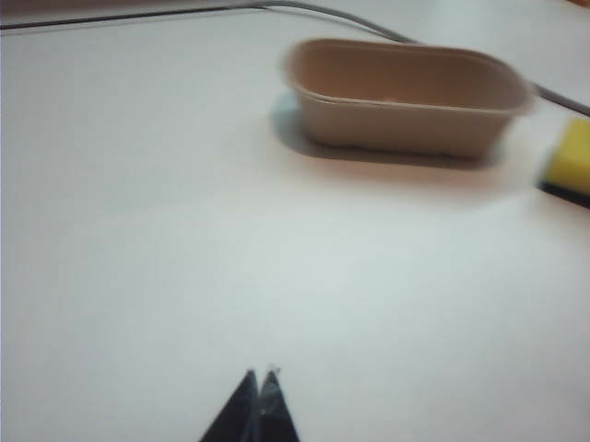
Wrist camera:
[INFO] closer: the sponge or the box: The sponge.
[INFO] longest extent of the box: 0.16 m.
